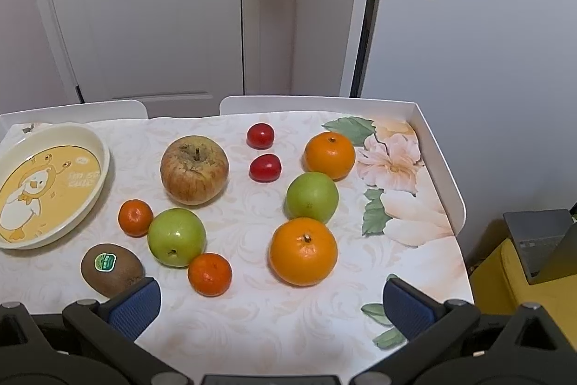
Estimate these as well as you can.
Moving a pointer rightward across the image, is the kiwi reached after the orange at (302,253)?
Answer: No.
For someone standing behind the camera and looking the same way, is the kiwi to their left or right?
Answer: Left.
